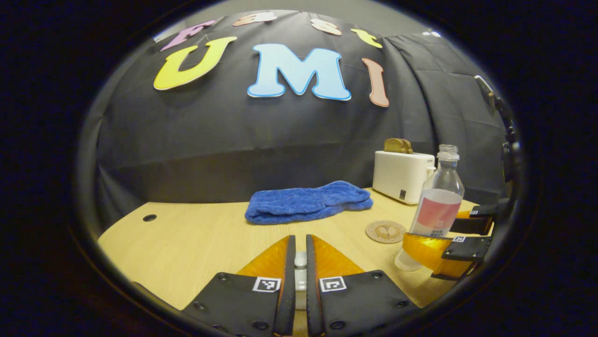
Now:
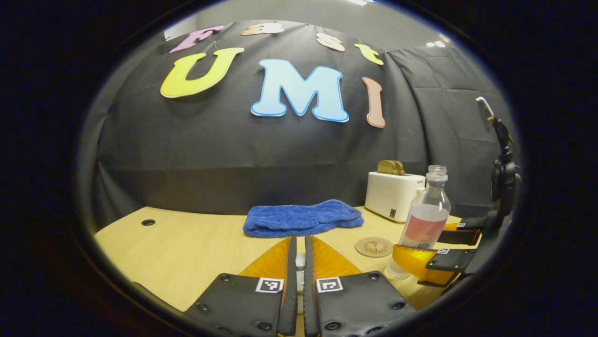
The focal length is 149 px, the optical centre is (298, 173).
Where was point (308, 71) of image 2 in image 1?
[305, 53]
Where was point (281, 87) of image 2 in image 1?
[278, 68]
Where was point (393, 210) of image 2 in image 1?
[403, 191]
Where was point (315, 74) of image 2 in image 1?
[313, 55]
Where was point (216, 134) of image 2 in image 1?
[212, 120]
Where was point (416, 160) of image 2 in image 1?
[423, 140]
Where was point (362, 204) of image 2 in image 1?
[370, 185]
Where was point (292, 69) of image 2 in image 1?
[288, 51]
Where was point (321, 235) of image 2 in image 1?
[328, 220]
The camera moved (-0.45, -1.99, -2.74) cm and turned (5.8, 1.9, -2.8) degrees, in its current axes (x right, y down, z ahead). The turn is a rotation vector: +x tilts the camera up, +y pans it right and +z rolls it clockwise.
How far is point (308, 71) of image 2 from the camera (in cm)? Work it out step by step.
Match in image 1: (305, 53)
Lens distortion: too large to triangulate
Depth: about 50.7 cm
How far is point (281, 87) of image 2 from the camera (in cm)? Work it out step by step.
Match in image 1: (278, 68)
Lens distortion: too large to triangulate
Depth: about 48.2 cm
